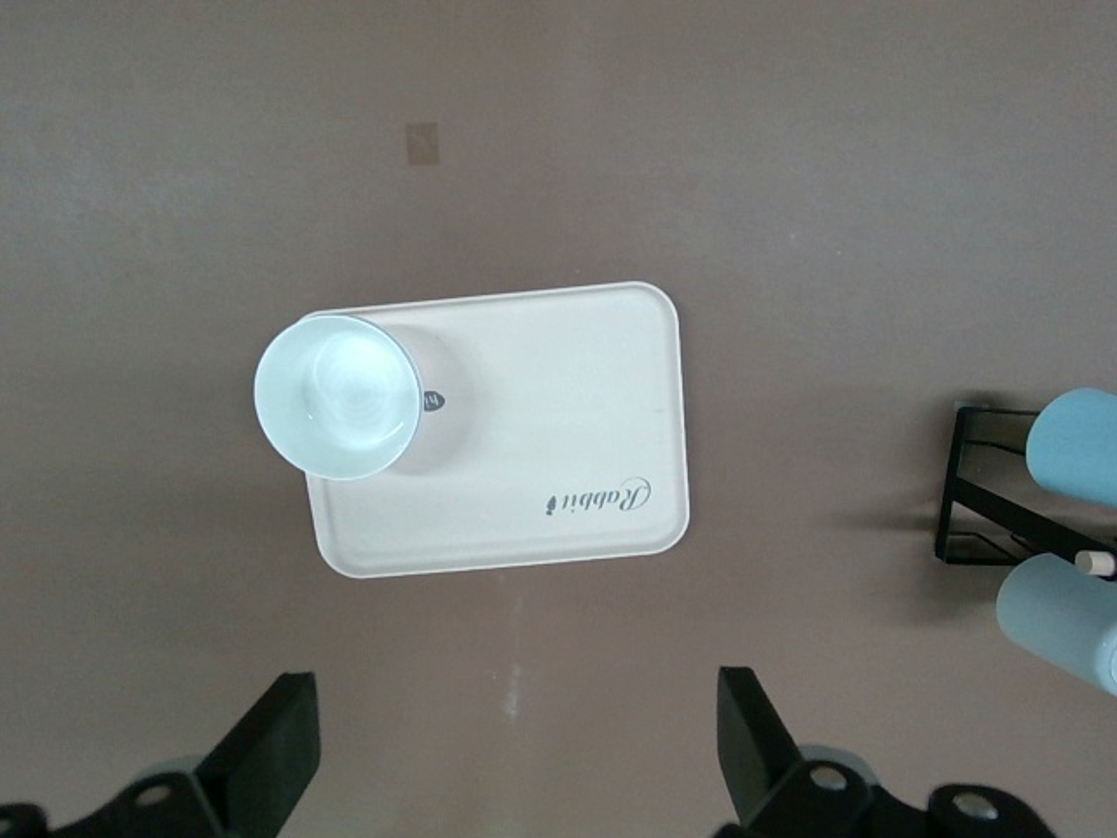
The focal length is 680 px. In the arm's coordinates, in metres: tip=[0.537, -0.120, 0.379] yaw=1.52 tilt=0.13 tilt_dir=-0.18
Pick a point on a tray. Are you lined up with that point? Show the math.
Tray: at (575, 404)
Where the gripper would land: (558, 401)
Error right in the picture ≈ 0.013 m
Error up in the picture ≈ -0.001 m
Picture right, in the arm's axes = (cos(yaw), sin(yaw)) = (cos(1.52), sin(1.52)) = (0.051, 0.999)
Picture up, in the arm's axes = (-sin(yaw), cos(yaw)) = (-0.999, 0.051)
Move = error right × picture right + error up × picture up = 0.013 × (0.051, 0.999) + (-0.001) × (-0.999, 0.051) = (0.002, 0.013) m
Goal = tip + move = (0.537, -0.120) + (0.002, 0.013) = (0.539, -0.107) m
Distance to move = √(0.002² + 0.013²) = 0.013 m
Lined up (within 0.02 m)? 0.013 < 0.02, so yes
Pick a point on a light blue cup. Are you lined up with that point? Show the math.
Light blue cup: at (1074, 444)
Where the gripper would land: (558, 401)
Error right in the picture ≈ 0.335 m
Error up in the picture ≈ -0.013 m
Picture right, in the arm's axes = (cos(yaw), sin(yaw)) = (cos(1.52), sin(1.52)) = (0.051, 0.999)
Picture up, in the arm's axes = (-sin(yaw), cos(yaw)) = (-0.999, 0.051)
Move = error right × picture right + error up × picture up = 0.335 × (0.051, 0.999) + (-0.013) × (-0.999, 0.051) = (0.030, 0.334) m
Goal = tip + move = (0.537, -0.120) + (0.030, 0.334) = (0.567, 0.214) m
Distance to move = √(0.030² + 0.334²) = 0.335 m
Lined up (within 0.02 m)? 0.335 ≥ 0.02, so no
